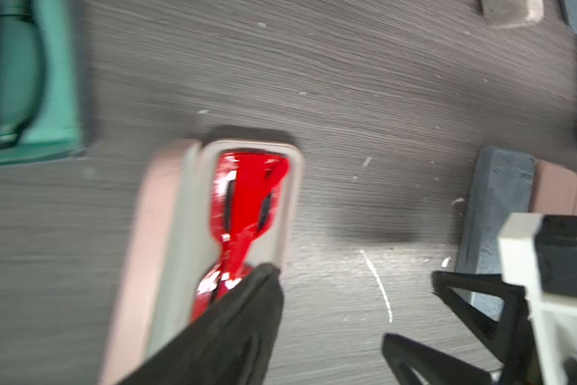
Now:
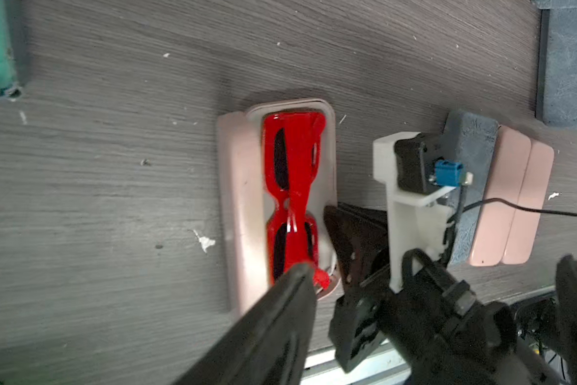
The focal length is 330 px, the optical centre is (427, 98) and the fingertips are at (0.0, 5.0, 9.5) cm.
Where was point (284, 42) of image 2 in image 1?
[307, 91]
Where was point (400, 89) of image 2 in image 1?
[425, 128]
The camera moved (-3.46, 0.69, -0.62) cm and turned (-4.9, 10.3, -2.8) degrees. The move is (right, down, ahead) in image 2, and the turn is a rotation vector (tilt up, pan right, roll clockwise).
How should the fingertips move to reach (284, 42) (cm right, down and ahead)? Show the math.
In image 1: (307, 91)
Lens distortion: small
Corrected for the turn = (307, 91) rotated by (4.9, -10.3, 2.8) degrees = (234, 53)
Shift in x = 234 - 284 = -50 px
Pixels from centre = 234 - 427 = -193 px
Depth = (focal length × move right - pixels from centre × move ahead) / shift = (330 × (-3.46) - (-193) × (-0.62)) / (-50) = (-1141.8 - 119.66) / (-50) = -1261.46 / (-50) = 25.2 cm
Right of the camera ≈ -11.0 cm
Down from the camera ≈ -4.1 cm
Offset = (right, down, depth) - fingertips = (-11.0, -4.1, 25.2) - (0.0, 5.0, 9.5) = (-11.0, -9.1, 15.7) cm
If I closed now, would that point be between the fingertips? no
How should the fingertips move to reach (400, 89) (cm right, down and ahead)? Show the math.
In image 1: (425, 128)
Lens distortion: small
Corrected for the turn = (425, 128) rotated by (4.9, -10.3, 2.8) degrees = (364, 98)
Shift in x = 364 - 400 = -36 px
Pixels from centre = 364 - 427 = -63 px
Depth = (focal length × move right - pixels from centre × move ahead) / shift = (330 × (-3.46) - (-63) × (-0.62)) / (-36) = (-1141.8 - 39.06) / (-36) = -1180.86 / (-36) = 32.8 cm
Right of the camera = (x - centre x) × depth / focal length = (400 - 427) × 32.8 / 330 = -2.7 cm
Down from the camera = (y - centre y) × depth / focal length = (89 - 98) × 32.8 / 330 = -0.9 cm
Offset = (right, down, depth) - fingertips = (-2.7, -0.9, 32.8) - (0.0, 5.0, 9.5) = (-2.7, -5.9, 23.3) cm
If I closed now, would that point be between the fingertips? no
